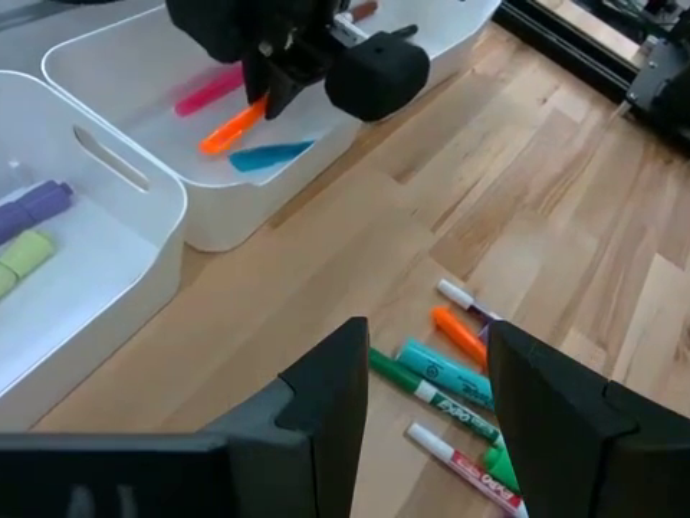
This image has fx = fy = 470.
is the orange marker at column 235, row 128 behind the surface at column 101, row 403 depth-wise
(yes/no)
Yes

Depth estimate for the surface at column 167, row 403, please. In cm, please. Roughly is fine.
It's about 27 centimetres away.

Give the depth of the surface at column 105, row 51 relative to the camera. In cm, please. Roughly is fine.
It's 31 centimetres away.

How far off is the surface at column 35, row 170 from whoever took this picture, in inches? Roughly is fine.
Its depth is about 13 inches.

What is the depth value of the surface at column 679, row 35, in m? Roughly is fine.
It's about 0.51 metres away.

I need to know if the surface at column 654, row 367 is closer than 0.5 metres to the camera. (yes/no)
Yes

